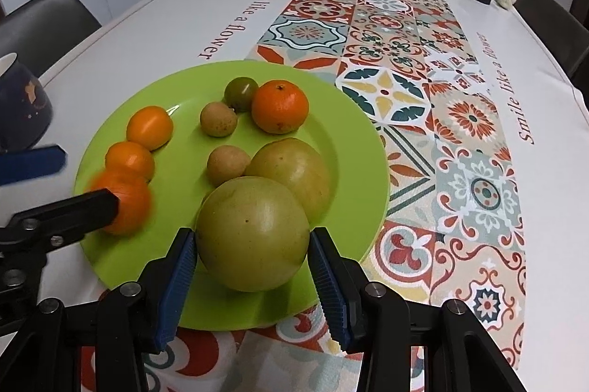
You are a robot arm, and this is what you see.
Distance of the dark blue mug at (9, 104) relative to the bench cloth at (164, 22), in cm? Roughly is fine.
The distance is about 26 cm.
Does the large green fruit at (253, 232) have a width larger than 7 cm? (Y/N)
N
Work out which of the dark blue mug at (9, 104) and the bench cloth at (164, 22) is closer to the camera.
The dark blue mug is in front.
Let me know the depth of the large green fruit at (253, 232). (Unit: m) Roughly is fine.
About 0.10 m from the camera.
